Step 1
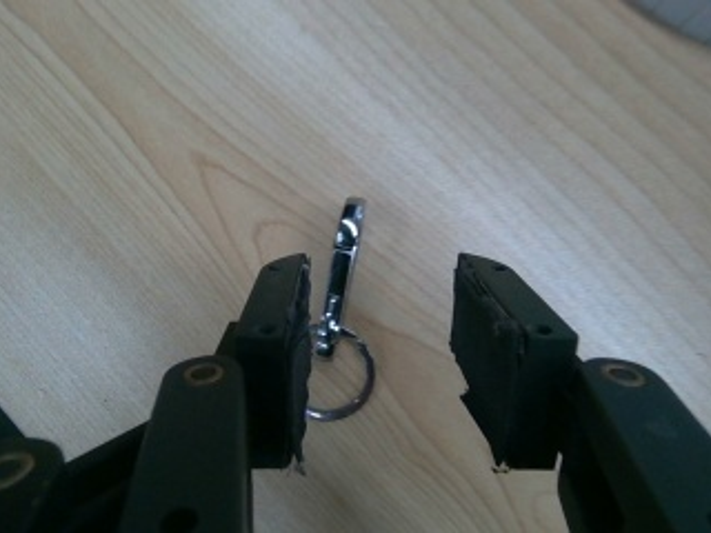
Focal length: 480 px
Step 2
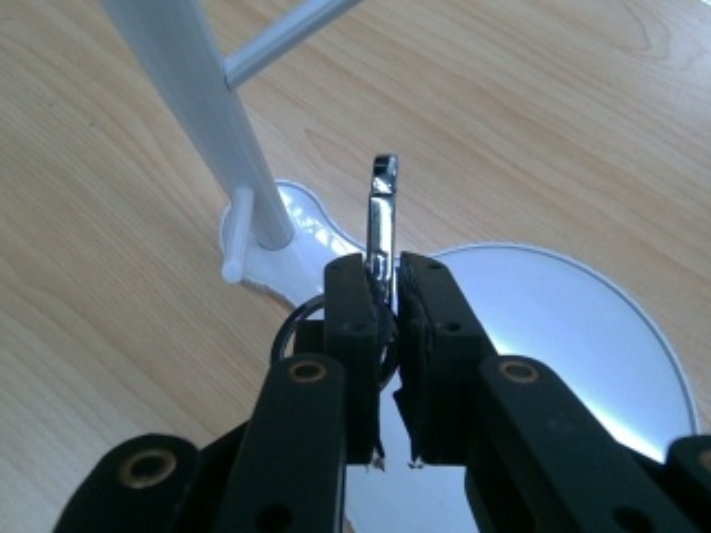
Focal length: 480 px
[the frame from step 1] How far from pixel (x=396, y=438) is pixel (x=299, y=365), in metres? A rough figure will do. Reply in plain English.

From pixel (x=299, y=365) to pixel (x=396, y=438) it is 0.08 metres.

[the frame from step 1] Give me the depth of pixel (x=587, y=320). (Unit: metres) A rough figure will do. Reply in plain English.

Relative to the camera, pixel (x=587, y=320) sits at a depth of 0.15 metres.

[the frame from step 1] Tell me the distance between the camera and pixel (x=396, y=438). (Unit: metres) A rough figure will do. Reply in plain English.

The scene depth at pixel (x=396, y=438) is 0.15 metres.

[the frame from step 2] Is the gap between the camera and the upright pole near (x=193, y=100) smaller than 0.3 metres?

Yes.

